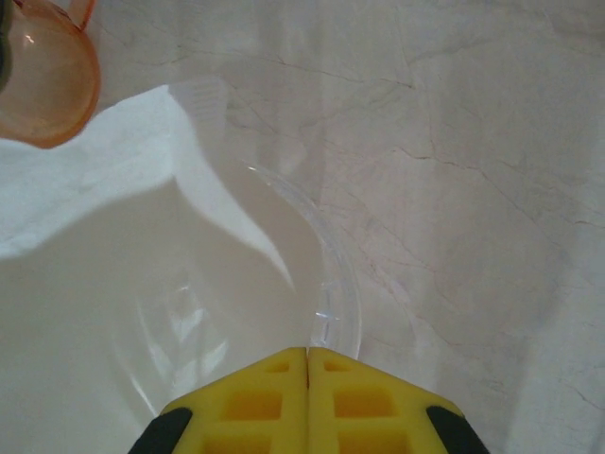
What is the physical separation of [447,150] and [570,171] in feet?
0.329

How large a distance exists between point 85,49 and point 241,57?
0.364 ft

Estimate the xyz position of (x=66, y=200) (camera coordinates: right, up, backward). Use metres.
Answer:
(-0.173, 0.020, -0.275)

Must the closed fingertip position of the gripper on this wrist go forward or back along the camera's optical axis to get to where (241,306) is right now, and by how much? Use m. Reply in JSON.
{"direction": "forward", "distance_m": 0.191}

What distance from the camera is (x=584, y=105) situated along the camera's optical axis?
11.14 inches

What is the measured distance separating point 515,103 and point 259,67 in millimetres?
196

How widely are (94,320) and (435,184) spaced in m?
0.282

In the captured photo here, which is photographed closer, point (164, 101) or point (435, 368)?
point (164, 101)

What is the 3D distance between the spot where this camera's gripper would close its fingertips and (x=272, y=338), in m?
0.199

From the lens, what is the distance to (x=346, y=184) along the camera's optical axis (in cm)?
28.3

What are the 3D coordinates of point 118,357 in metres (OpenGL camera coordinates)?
(-0.139, -0.100, -0.285)

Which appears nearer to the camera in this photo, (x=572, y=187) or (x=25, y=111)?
(x=25, y=111)

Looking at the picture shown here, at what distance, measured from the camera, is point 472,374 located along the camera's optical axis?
30.3 centimetres

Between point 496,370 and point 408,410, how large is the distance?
11.60 inches

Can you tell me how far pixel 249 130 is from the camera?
0.277 m

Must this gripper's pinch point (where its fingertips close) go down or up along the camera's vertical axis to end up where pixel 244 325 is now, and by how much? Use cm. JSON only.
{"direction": "down", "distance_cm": 4.0}

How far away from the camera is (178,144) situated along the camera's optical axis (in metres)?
0.275

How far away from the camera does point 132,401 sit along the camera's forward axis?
286 millimetres

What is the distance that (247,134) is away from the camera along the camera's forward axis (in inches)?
10.90

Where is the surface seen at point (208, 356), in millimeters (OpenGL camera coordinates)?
(-69, -98, -284)

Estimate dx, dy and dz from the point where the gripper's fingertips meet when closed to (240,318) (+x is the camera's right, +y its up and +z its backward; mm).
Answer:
(-46, -34, -192)

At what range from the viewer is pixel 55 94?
267mm

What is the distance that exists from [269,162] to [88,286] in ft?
0.549

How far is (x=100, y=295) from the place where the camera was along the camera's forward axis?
283 mm
